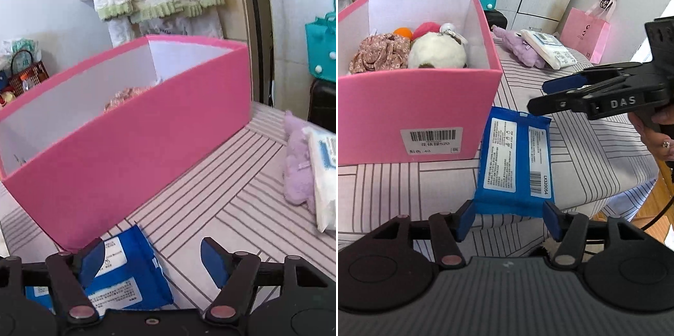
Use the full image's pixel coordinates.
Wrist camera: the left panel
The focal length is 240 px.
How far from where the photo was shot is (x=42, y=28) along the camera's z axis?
1.060 meters

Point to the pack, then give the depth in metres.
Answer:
[129,275], 0.178 metres

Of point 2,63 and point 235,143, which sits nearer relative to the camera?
point 235,143

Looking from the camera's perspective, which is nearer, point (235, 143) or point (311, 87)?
point (235, 143)

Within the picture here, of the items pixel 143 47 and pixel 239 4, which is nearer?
pixel 143 47

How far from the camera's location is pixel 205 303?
157 mm

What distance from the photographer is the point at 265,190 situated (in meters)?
0.226

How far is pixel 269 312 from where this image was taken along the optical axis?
48 mm

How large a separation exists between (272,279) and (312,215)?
0.148 m

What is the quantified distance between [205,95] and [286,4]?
33.80 inches

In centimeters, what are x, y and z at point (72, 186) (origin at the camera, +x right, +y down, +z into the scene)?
(-7.4, 1.3, 17.6)

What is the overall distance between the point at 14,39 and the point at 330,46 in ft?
4.601

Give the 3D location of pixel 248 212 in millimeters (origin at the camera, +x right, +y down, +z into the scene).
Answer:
(76, 40, 211)

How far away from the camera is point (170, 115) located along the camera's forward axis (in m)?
0.211

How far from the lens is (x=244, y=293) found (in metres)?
0.063

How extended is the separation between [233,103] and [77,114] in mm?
236

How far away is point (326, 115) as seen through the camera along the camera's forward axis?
2.227ft

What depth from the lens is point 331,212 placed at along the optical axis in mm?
151
